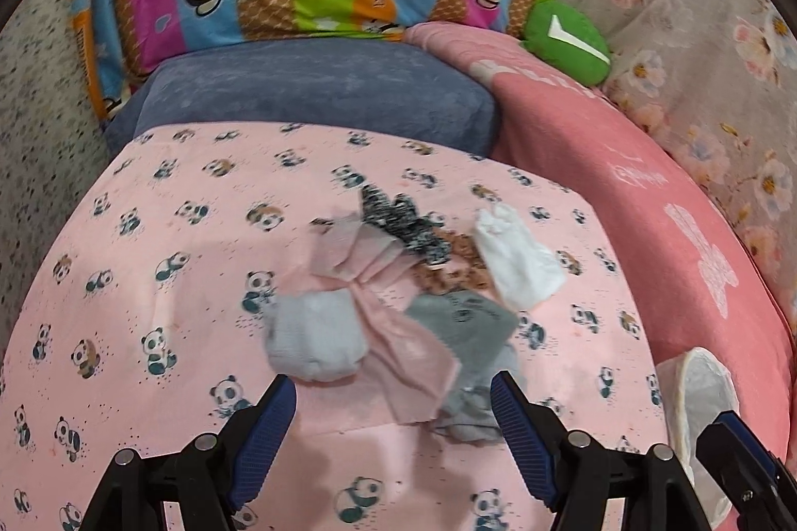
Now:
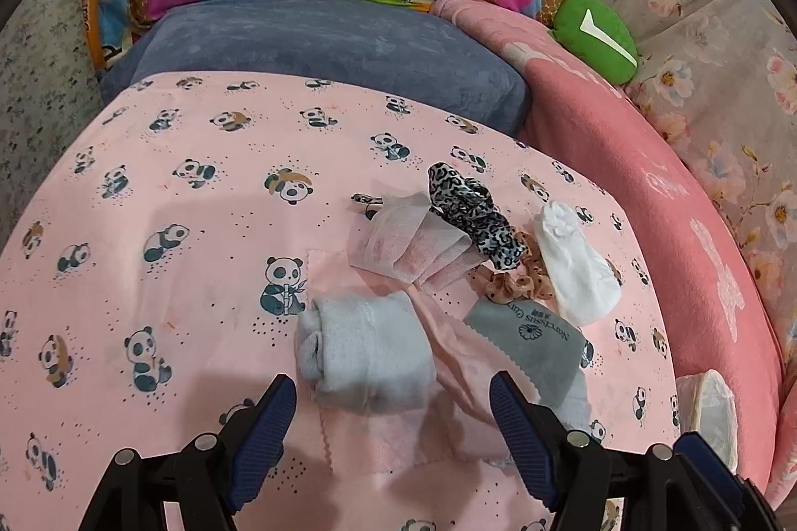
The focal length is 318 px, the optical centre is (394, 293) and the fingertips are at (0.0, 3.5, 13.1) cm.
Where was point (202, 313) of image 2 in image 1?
[199, 315]
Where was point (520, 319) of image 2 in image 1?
[455, 306]
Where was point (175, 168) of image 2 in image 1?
[177, 209]
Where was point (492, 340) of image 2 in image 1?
[426, 324]
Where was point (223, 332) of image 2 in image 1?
[215, 328]
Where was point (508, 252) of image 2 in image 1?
[433, 249]
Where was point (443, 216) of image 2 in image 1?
[378, 228]
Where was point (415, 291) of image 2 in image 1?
[356, 287]
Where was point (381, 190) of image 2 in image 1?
[338, 214]
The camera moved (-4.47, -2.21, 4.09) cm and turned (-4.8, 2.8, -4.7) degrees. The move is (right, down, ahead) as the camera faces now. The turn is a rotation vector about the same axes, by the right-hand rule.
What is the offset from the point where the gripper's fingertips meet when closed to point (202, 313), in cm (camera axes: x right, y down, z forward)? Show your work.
In image 1: (199, 315)
Lens distortion: large, but it has little effect on this depth
Corrected for the turn = (199, 315) rotated by (4.8, -2.8, 4.7) degrees = (177, 271)
Shift in y = 271 - 313 = -42 px
Pixels from centre = 271 - 293 = -22 px
Depth = (focal length * move down - pixels from centre * move ahead) / shift = (318 * (-2.21) - (-22) * 4.09) / (-42) = (-702.78 - (-89.98)) / (-42) = -612.8 / (-42) = 14.6 cm
Right of the camera ~ -10.1 cm
Down from the camera ~ 1.1 cm
Offset = (right, down, depth) - fingertips = (-10.1, 1.1, 14.6) - (0.0, 3.5, 13.1) = (-10.1, -2.4, 1.5) cm
Is that point where the fingertips would close? no
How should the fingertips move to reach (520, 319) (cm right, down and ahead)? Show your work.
In image 1: (455, 306)
Lens distortion: too large to triangulate
Depth ~ 18.3 cm
Right of the camera ~ 7.7 cm
Down from the camera ~ 1.6 cm
Offset = (right, down, depth) - fingertips = (7.7, 1.6, 18.3) - (0.0, 3.5, 13.1) = (7.7, -1.9, 5.2) cm
Is that point where the fingertips would close? no
